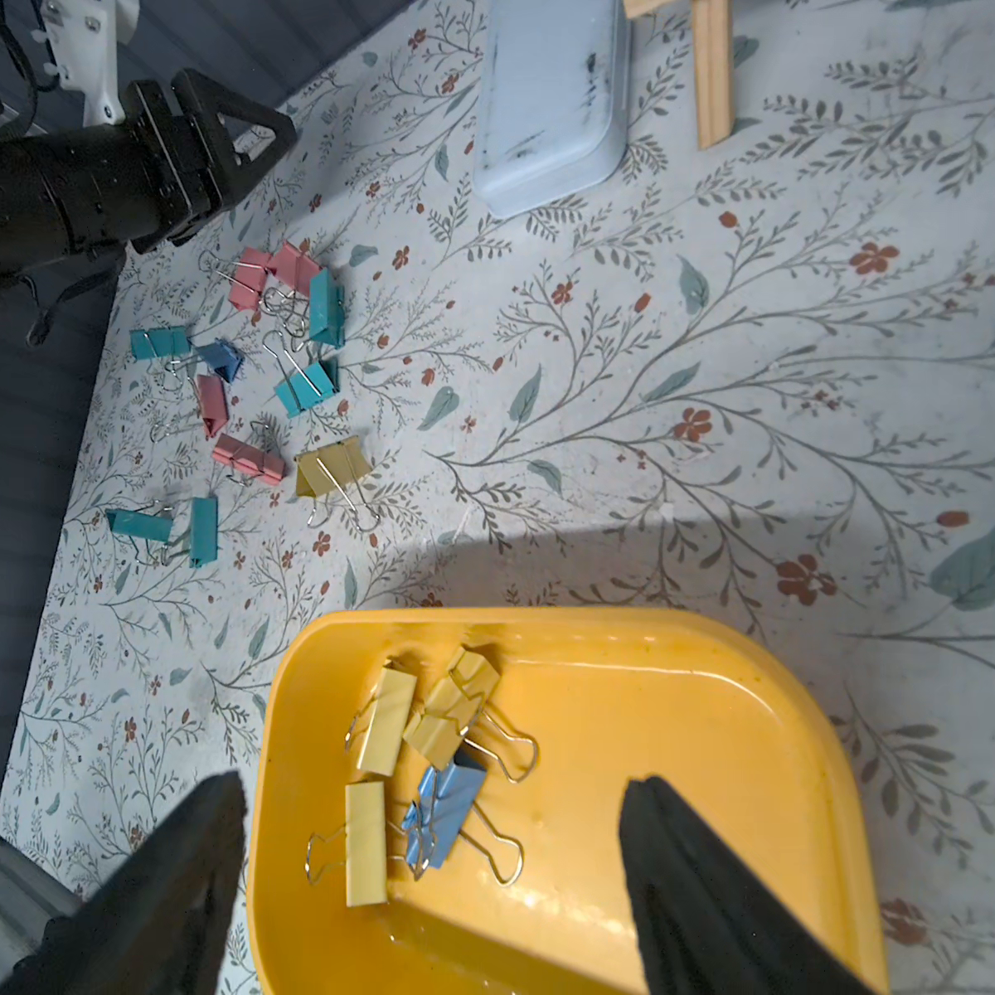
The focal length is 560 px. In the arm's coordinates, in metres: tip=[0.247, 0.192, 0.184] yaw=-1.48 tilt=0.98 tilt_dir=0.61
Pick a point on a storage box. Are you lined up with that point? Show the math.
Storage box: at (658, 706)
Going straight down, the gripper lands at: (695, 748)
Offset right in the picture: about -0.013 m
Offset up in the picture: about 0.015 m
Picture right, in the arm's axes = (cos(yaw), sin(yaw)) = (cos(-1.48), sin(-1.48)) = (0.091, -0.996)
Picture up, in the arm's axes = (-sin(yaw), cos(yaw)) = (0.996, 0.091)
Move = offset right * picture right + offset up * picture up = -0.013 * (0.091, -0.996) + 0.015 * (0.996, 0.091) = (0.014, 0.014) m
New position = tip + move = (0.247, 0.192) + (0.014, 0.014) = (0.261, 0.206) m
Distance to move = sqrt(0.014^2 + 0.014^2) = 0.01980 m
Lined up (within 0.02 m)? 0.01980 < 0.02, so yes
